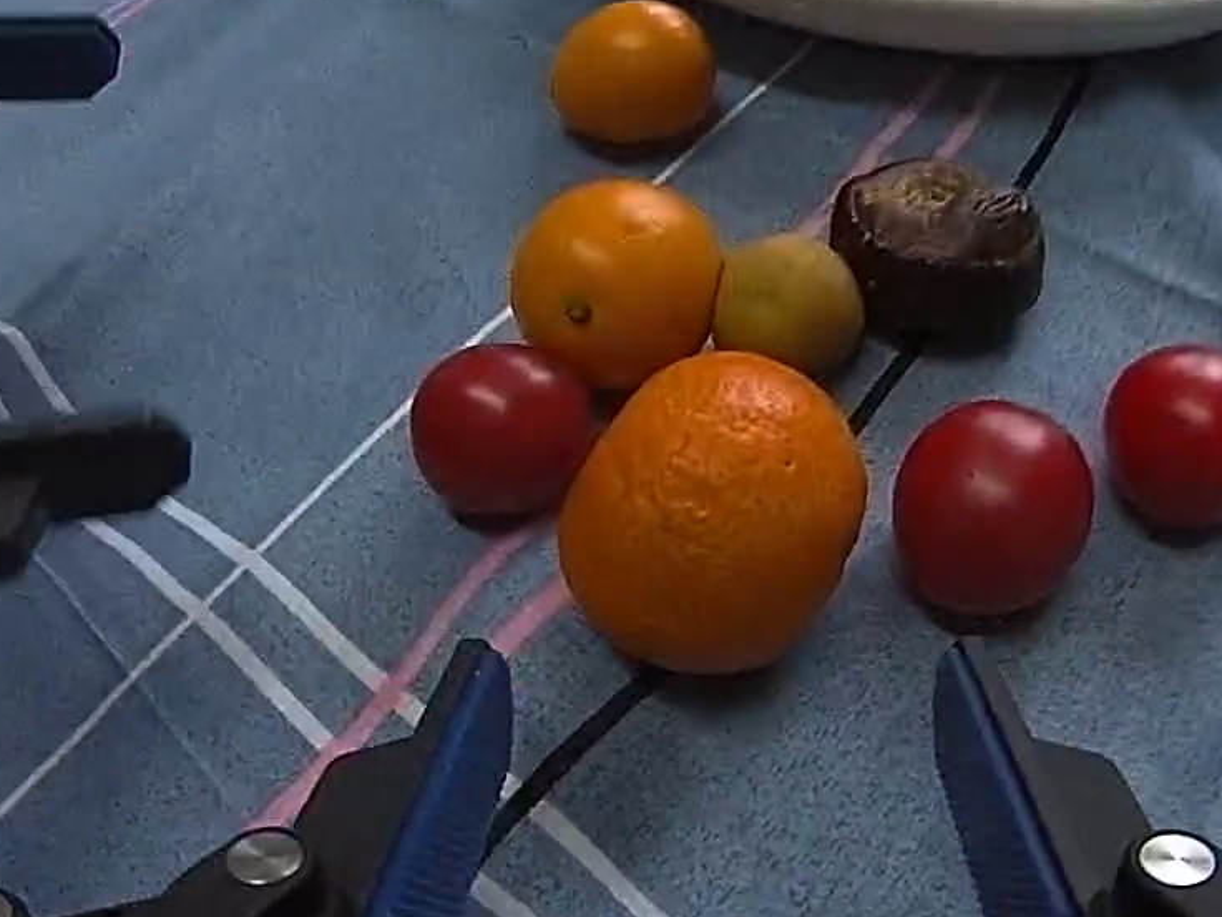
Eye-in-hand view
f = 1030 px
Looking at the picture, what's the actual width of the red cherry tomato at pixel 990,490? Reply in plain English.
The red cherry tomato at pixel 990,490: about 2.9 centimeters.
Would you say the dark brown fruit at pixel 935,243 is wider than 7 centimeters?
no
Could you tell me whether the mandarin at pixel 714,514 would fit into a gap 1.8 centimeters wide?
no
Need the closer of the dark brown fruit at pixel 935,243 and the mandarin at pixel 714,514 to the camera. Reply in plain English.
The mandarin is the nearer one.
For this image, determine the depth of the red cherry tomato at pixel 990,490. Reply in plain English.
Maybe 14.0 centimeters.
